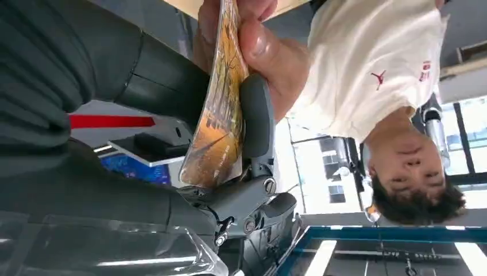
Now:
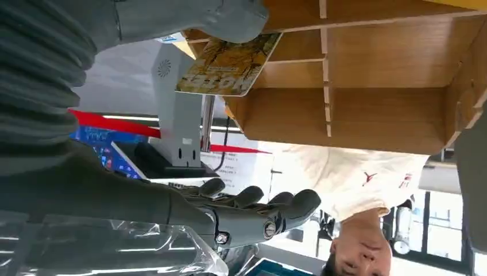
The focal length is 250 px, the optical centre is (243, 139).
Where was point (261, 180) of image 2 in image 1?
[284, 154]
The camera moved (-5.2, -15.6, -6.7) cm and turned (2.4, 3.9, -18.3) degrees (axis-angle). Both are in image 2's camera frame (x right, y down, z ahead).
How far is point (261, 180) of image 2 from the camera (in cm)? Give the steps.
Match in image 1: (284, 154)
Lens distortion: small
Without the rotation = (284, 154) rotated by (-2.4, -3.9, 18.3) degrees = (259, 174)
Shift in y = 174 - 180 = -6 px, too small to triangulate
Depth: about 572.8 cm
